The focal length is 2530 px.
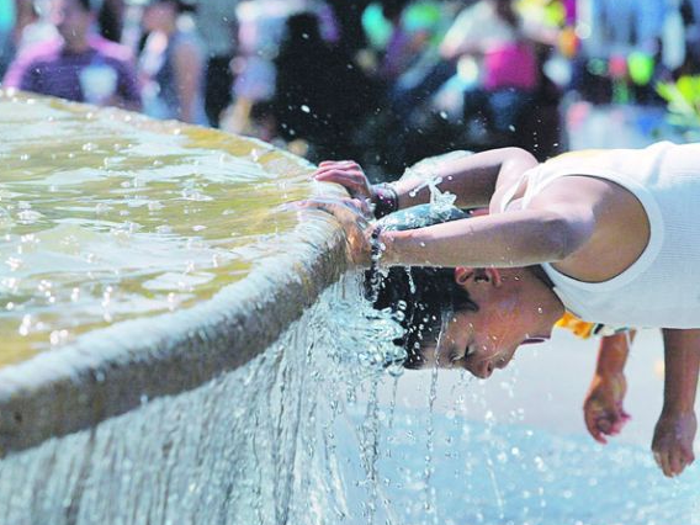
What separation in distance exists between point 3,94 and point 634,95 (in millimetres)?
6437

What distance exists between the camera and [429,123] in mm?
12970

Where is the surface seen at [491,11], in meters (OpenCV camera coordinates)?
(0.75, -1.33, 13.43)

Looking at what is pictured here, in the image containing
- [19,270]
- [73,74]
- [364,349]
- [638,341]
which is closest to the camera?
[19,270]

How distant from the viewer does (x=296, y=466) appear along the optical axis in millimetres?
4988

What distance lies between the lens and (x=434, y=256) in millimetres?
5070

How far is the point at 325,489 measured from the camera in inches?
230

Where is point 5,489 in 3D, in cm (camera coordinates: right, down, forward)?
(-37, 25, 273)

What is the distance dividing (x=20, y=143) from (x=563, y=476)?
272 centimetres

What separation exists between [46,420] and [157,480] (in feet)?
2.00

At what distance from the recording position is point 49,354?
2826mm

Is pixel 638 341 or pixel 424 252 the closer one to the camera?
pixel 424 252

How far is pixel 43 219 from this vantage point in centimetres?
469

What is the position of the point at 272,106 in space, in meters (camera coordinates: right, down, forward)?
(-0.41, -0.83, 13.55)

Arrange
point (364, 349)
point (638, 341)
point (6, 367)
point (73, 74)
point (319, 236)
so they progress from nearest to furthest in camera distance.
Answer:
point (6, 367), point (319, 236), point (364, 349), point (638, 341), point (73, 74)

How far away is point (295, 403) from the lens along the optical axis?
4351 mm

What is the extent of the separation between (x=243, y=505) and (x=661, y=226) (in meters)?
1.80

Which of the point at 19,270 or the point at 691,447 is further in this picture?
the point at 691,447

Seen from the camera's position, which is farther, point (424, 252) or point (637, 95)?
point (637, 95)

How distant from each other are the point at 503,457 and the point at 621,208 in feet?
11.4

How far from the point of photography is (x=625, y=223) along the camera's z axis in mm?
5610

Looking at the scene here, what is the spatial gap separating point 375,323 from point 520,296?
2.19 feet

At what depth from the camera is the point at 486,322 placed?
19.9 feet
